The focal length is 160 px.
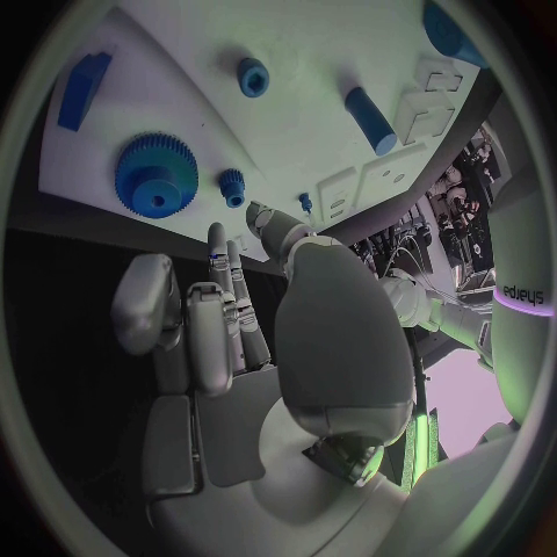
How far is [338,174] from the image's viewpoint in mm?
165

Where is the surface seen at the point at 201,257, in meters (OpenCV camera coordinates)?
(-0.124, -0.029, 0.248)

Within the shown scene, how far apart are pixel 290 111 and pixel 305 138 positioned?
2.9cm

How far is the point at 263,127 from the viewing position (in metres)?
0.083

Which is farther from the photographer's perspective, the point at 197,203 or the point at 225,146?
the point at 197,203

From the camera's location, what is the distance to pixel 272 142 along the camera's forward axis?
0.316 ft

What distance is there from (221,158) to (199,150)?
19mm

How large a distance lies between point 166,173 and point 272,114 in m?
0.072

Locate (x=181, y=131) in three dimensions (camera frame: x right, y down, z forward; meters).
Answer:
(-0.058, -0.073, 0.071)

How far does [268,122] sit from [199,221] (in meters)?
0.113

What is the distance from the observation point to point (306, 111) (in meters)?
0.081

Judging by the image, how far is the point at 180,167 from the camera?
0.082 meters

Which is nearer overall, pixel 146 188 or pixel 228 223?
pixel 146 188

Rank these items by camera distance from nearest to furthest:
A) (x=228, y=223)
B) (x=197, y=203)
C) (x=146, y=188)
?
(x=146, y=188), (x=197, y=203), (x=228, y=223)

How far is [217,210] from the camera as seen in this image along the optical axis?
155mm

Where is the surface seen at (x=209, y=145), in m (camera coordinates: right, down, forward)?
(-0.045, -0.074, 0.089)

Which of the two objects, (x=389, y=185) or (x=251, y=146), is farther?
(x=389, y=185)

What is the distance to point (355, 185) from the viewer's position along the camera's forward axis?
0.627 ft

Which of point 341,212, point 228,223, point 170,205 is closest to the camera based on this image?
point 170,205

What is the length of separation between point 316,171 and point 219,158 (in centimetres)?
10.2

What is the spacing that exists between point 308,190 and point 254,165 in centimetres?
8.6

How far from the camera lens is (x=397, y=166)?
0.527 ft

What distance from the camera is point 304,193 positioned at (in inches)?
7.26
